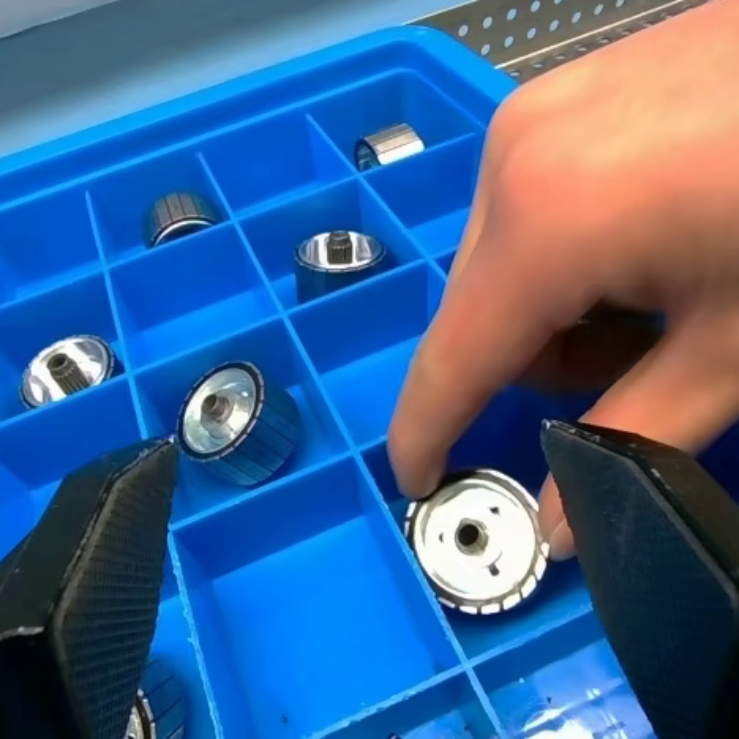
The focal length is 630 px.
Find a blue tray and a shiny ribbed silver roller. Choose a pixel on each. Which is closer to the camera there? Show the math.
Blue tray: pixel (305, 627), depth ~ 16.9 cm
Shiny ribbed silver roller: pixel (182, 213), depth ~ 24.0 cm
Comparison: 16.9 < 24.0
Answer: blue tray
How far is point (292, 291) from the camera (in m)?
0.247
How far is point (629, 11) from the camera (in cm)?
34.6
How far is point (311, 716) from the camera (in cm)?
15.6
